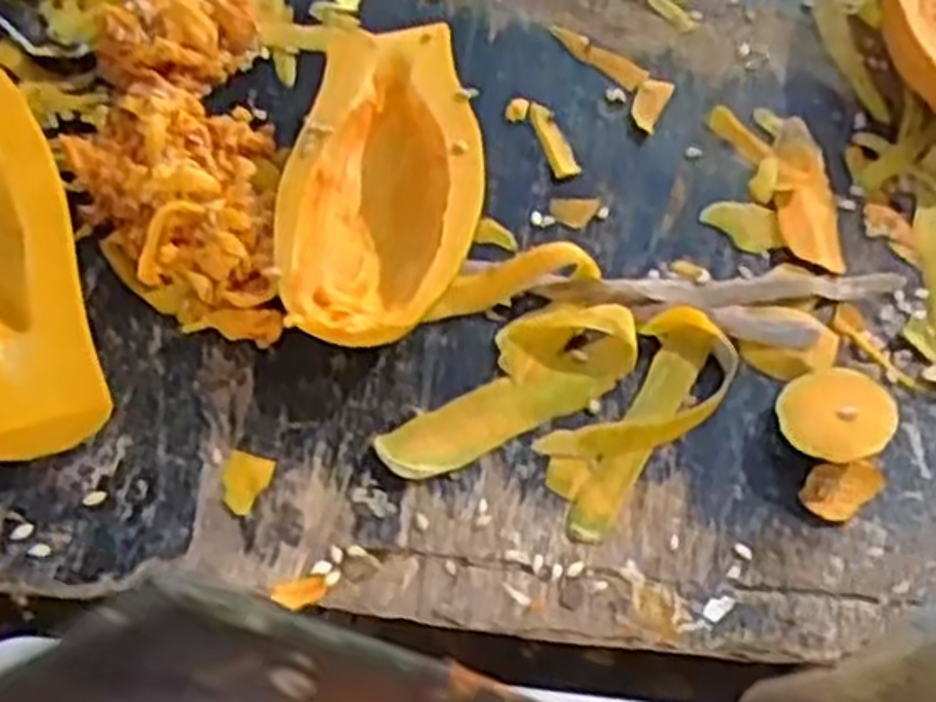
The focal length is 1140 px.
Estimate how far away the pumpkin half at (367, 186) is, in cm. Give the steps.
Opposite edges: (438, 23), (340, 346)
True size ≈ 23.2 cm
Apparent size = √((438 − 340)² + (346 − 23)²) = 338 px
Depth = focal length × true size ÷ apparent size = 1140 × 23.2 ÷ 338 = 78.2 cm
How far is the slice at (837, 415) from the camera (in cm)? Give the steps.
Opposite edges: (775, 415), (898, 415)
True size ≈ 8.1 cm
Apparent size = 898 − 775 = 123 px
Depth = focal length × true size ÷ apparent size = 1140 × 8.1 ÷ 123 = 75.1 cm
